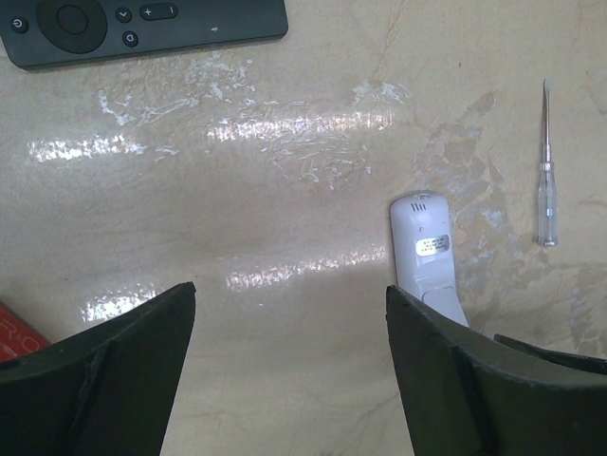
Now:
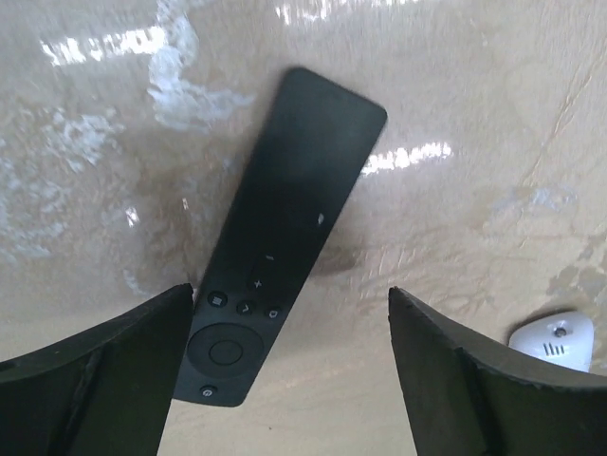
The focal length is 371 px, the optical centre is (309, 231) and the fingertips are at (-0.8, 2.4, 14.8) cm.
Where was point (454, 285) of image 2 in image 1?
[339, 152]
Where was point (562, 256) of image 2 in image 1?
[415, 142]
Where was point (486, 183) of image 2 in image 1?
[349, 72]
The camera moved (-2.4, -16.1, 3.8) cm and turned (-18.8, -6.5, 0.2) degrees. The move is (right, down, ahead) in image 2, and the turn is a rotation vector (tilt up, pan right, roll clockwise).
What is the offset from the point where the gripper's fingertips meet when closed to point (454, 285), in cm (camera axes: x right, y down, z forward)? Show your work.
In image 1: (339, 152)
Lens distortion: small
Corrected for the turn = (339, 152) rotated by (18.8, 6.5, -0.2) degrees = (389, 6)
Shift in y = 6 - 285 = -279 px
Pixels from centre = 6 - 231 = -225 px
Depth = (focal length * move down - pixels from centre * move ahead) / shift = (371 * (-16.1) - (-225) * 3.8) / (-279) = (-5973.1 - (-855)) / (-279) = -5118.1 / (-279) = 18.3 cm
Right of the camera = (x - centre x) * depth / focal length = (454 - 309) * 18.3 / 371 = 7.2 cm
Down from the camera = (y - centre y) * depth / focal length = (285 - 231) * 18.3 / 371 = 2.7 cm
From the fingertips = (right, down, depth) - fingertips = (7.2, 2.7, 18.3) - (-0.8, 2.4, 14.8) = (8.0, 0.3, 3.5) cm
Between the fingers? no
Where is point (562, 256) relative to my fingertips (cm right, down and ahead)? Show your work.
In image 1: (415, 142)
Lens distortion: small
Corrected for the turn = (415, 142) rotated by (18.8, 6.5, -0.2) degrees = (483, -12)
Shift in y = -12 - 256 = -268 px
Pixels from centre = -12 - 231 = -243 px
Depth = (focal length * move down - pixels from centre * move ahead) / shift = (371 * (-16.1) - (-243) * 3.8) / (-268) = (-5973.1 - (-923.4)) / (-268) = -5049.7 / (-268) = 18.8 cm
Right of the camera ~ 13.0 cm
Down from the camera ~ 1.3 cm
From the fingertips = (right, down, depth) - fingertips = (13.0, 1.3, 18.8) - (-0.8, 2.4, 14.8) = (13.8, -1.1, 4.0) cm
Between the fingers? no
